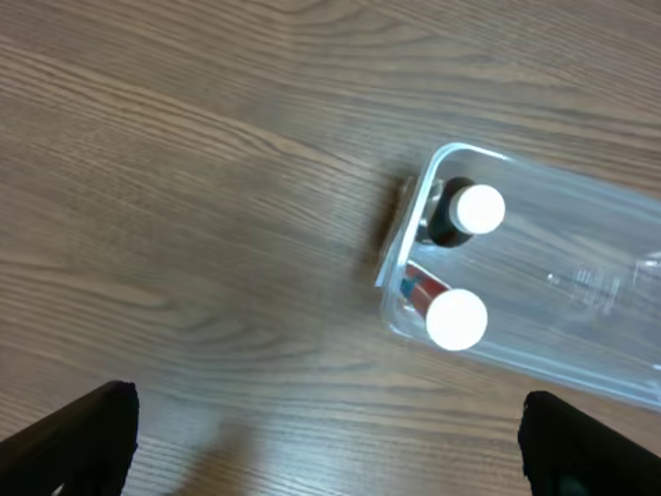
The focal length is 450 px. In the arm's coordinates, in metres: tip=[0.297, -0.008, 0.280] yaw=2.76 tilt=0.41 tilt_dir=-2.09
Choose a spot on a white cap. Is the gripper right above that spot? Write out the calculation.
White cap: pixel (456, 321)
Going straight down, the gripper lands at: (305, 270)
Error right in the image ≈ 0.082 m
Error up in the image ≈ -0.013 m
Image right, in the arm's axes = (cos(yaw), sin(yaw)) = (cos(2.76), sin(2.76)) = (-0.928, 0.372)
Image up, in the arm's axes = (-sin(yaw), cos(yaw)) = (-0.372, -0.928)
Move = error right × image right + error up × image up = 0.082 × (-0.928, 0.372) + (-0.013) × (-0.372, -0.928) = (-0.071, 0.043) m
New position = tip + move = (0.297, -0.008) + (-0.071, 0.043) = (0.226, 0.035) m
Distance to move = √((-0.071)² + 0.043²) = 0.083 m
Lined up (within 0.02 m)? 0.083 ≥ 0.02, so no
